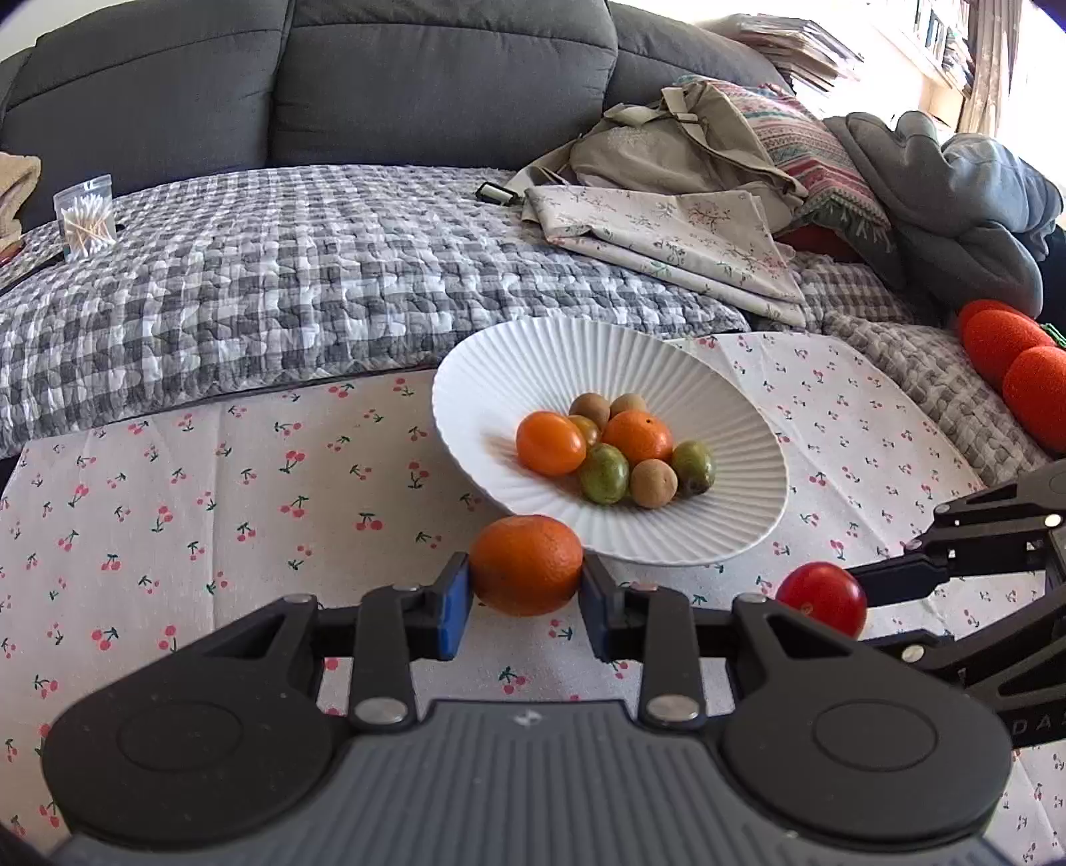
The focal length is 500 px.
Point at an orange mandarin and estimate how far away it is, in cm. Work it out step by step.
Position in the image: (527, 563)
Endpoints: (526, 515), (526, 617)
Size in the image = 617 - 515 = 102 px
Real size: about 3.1 cm
Distance = focal length * real size / size in the image = 500 * 3.1 / 102 = 15.2 cm
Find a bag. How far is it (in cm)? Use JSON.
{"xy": [655, 152], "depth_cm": 64.0}
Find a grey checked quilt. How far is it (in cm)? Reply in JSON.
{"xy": [300, 280], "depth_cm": 32.5}
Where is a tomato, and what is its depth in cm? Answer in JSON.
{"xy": [821, 597], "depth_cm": 14.3}
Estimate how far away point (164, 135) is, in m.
0.508
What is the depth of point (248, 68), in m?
0.530
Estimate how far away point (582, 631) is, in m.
0.224
